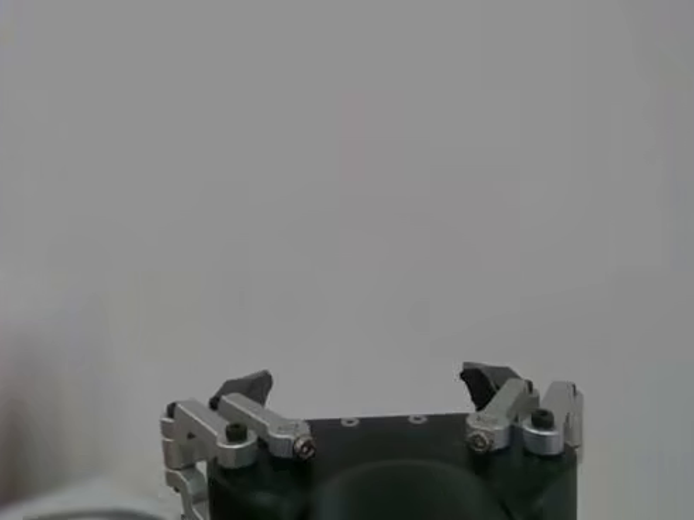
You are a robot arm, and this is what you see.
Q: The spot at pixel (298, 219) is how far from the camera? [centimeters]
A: 54.3
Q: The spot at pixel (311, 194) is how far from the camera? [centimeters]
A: 53.5
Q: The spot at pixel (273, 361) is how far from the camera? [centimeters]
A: 55.7
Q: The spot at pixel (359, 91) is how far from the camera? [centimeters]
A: 51.7
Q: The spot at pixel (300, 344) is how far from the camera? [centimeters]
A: 53.3
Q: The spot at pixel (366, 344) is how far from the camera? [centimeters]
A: 48.0
